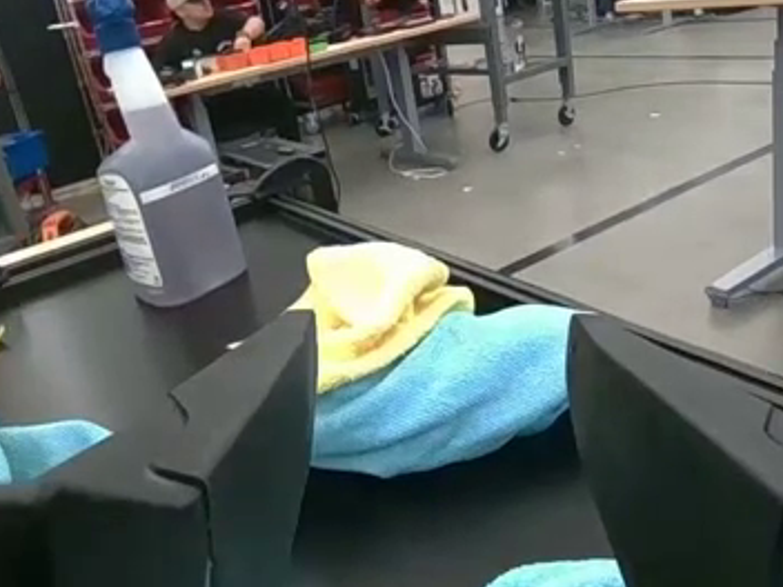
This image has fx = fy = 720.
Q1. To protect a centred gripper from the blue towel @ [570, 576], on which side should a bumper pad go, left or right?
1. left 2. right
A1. 2. right

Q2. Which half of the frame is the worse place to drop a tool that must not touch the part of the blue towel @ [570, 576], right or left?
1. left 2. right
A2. 2. right

